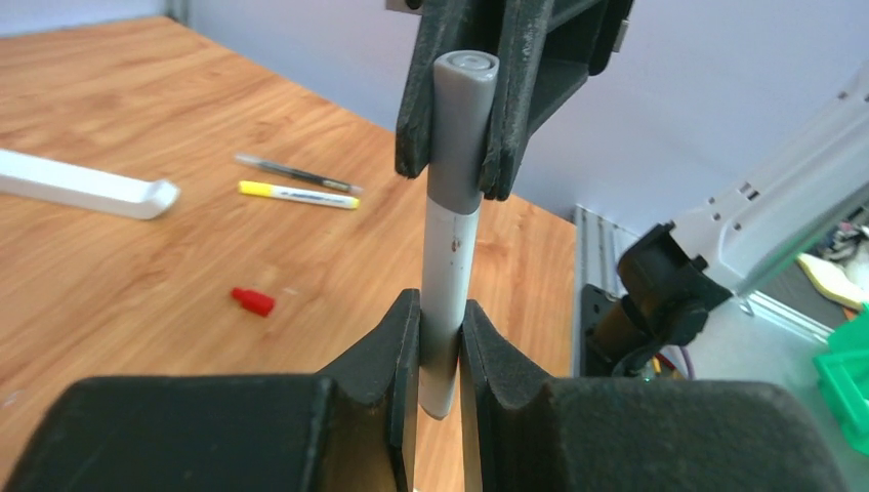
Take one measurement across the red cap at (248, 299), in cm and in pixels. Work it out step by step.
Physical span ≈ 3.6 cm
Opposite edges: (231, 291), (273, 310)
Span in the image = √((273 - 231)² + (310 - 291)²) = 46 px
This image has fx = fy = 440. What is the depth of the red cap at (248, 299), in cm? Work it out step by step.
Depth = focal length × physical span / span in the image = 440 × 3.6 / 46 = 34.4 cm
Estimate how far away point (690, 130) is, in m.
0.631
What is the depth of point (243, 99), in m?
0.578
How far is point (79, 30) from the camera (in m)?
0.553
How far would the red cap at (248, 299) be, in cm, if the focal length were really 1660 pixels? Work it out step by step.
Depth = focal length × physical span / span in the image = 1660 × 3.6 / 46 = 129.9 cm
